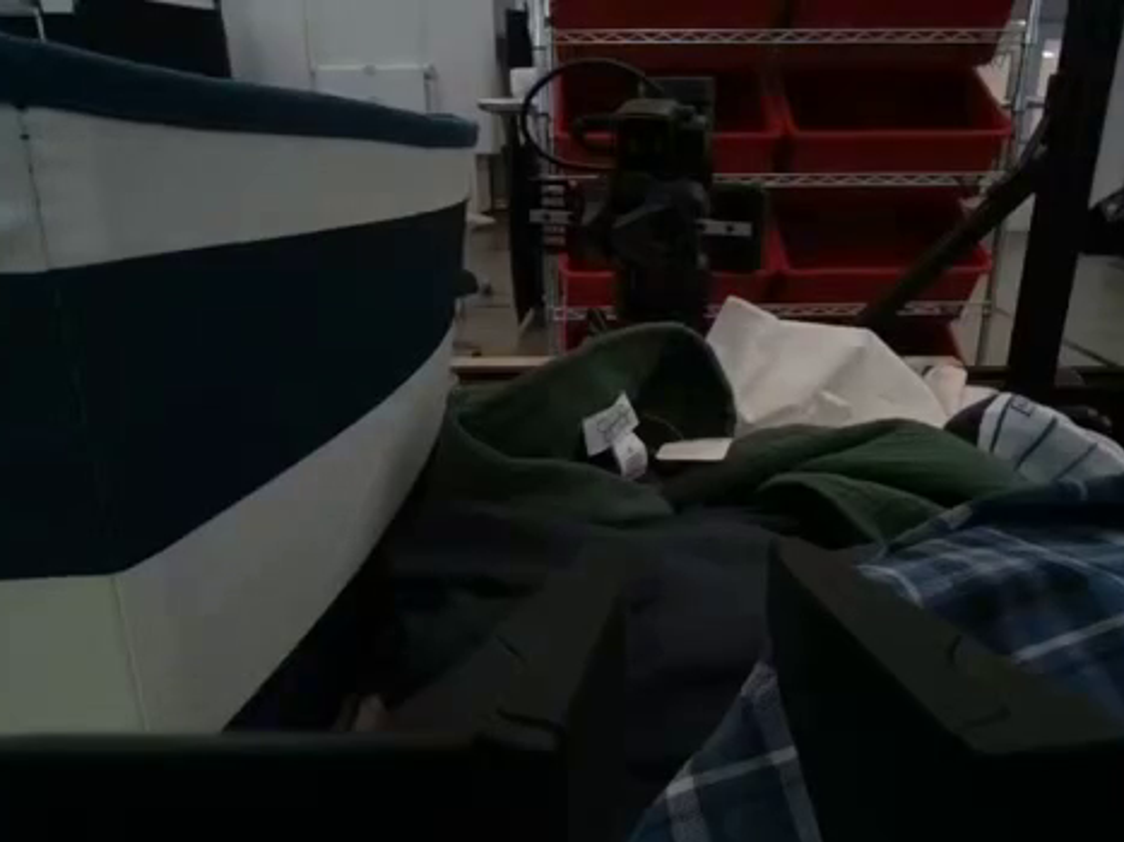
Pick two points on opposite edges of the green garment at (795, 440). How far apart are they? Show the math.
Actual size ≈ 24.6 cm
Endpoints: (453, 405), (1001, 461)
Apparent size = √((1001 - 453)² + (461 - 405)²) = 551 px
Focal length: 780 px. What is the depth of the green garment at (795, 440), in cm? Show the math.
Distance = focal length · actual size / apparent size = 780 · 24.6 / 551 = 34.8 cm
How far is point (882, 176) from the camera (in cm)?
211.8
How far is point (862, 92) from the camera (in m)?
2.134
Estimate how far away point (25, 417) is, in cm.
14.9
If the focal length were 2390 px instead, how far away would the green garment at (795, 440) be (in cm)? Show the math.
Distance = focal length · actual size / apparent size = 2390 · 24.6 / 551 = 106.7 cm
